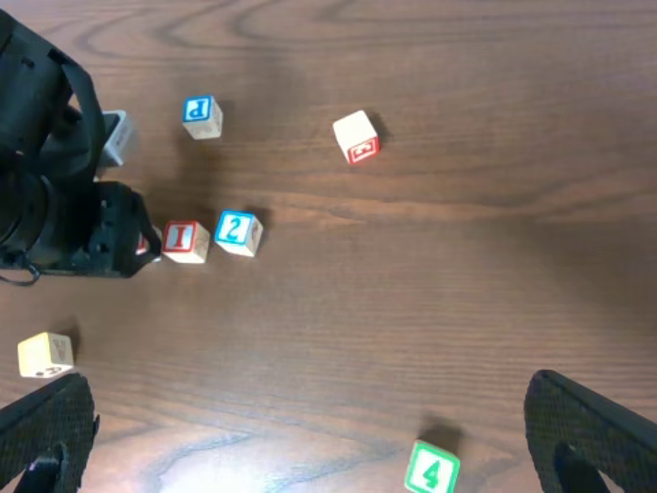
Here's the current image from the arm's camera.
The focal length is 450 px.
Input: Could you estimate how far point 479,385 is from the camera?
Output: Around 13.3 in
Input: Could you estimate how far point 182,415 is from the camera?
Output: Around 14.3 in
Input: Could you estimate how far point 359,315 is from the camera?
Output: Around 14.5 in
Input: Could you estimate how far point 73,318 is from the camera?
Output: Around 16.0 in
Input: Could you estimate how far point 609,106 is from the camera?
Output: Around 15.6 in
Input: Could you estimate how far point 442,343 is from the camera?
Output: Around 13.9 in
